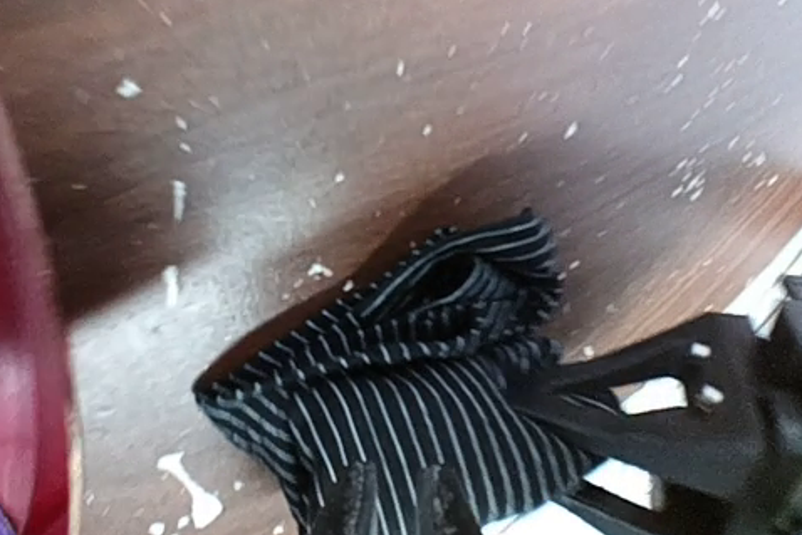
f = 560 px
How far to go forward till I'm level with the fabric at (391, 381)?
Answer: Around 50 millimeters to go.
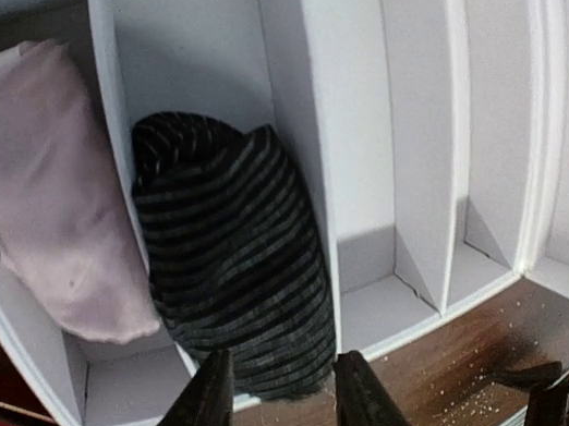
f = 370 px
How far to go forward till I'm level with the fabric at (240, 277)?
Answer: Around 25 millimeters to go.
